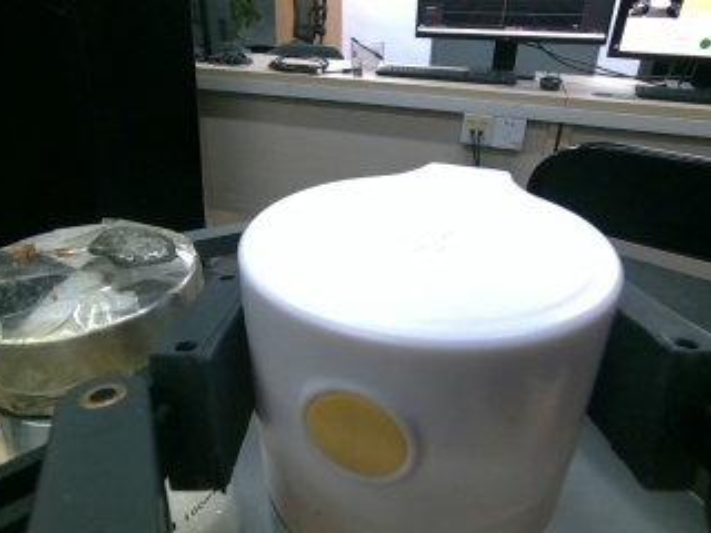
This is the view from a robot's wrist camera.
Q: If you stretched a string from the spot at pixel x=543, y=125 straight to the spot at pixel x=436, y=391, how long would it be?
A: About 57.7 inches.
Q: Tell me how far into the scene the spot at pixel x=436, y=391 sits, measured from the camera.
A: About 2.4 inches.
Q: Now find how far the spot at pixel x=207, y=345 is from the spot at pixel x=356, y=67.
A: About 63.8 inches.
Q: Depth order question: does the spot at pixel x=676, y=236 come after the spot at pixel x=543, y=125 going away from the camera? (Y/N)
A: N.
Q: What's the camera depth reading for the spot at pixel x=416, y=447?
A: About 2.6 inches.
